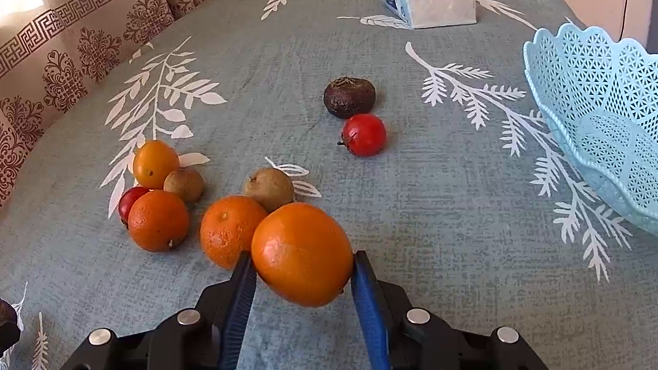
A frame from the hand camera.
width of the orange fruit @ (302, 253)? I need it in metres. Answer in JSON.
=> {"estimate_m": 0.040}
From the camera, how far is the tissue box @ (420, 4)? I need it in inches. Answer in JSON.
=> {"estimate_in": 11.0}
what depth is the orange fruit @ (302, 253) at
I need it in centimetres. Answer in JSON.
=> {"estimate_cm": 10.6}
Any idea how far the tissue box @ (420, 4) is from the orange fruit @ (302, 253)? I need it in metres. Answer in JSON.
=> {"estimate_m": 0.316}
